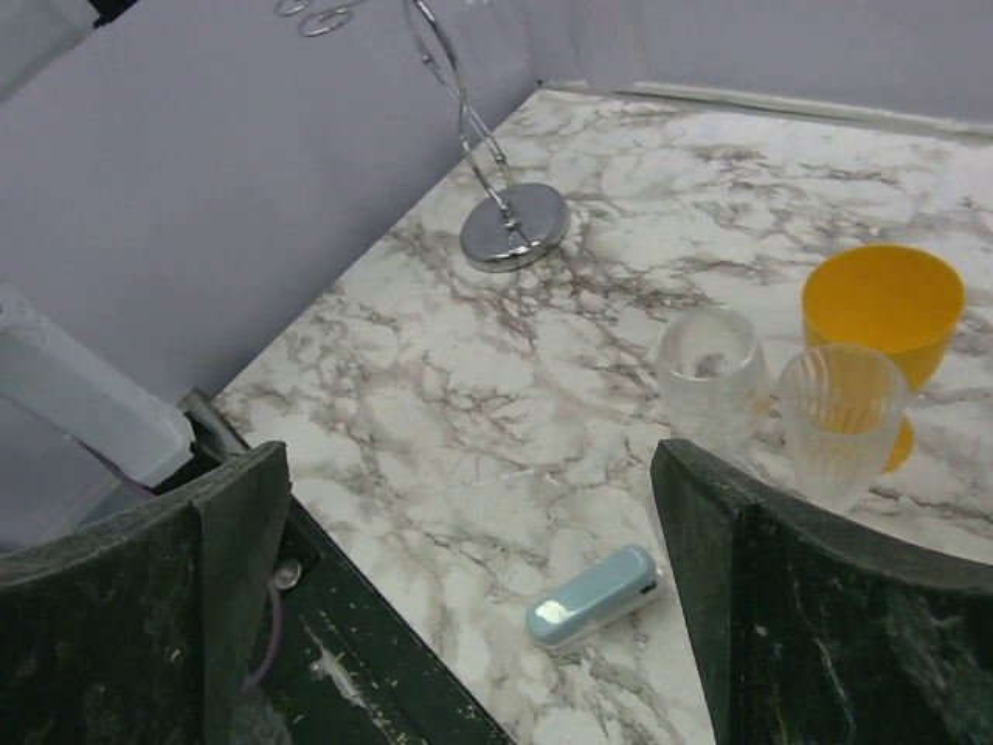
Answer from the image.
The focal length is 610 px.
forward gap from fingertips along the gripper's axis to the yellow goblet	0.193 metres
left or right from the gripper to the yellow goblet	right
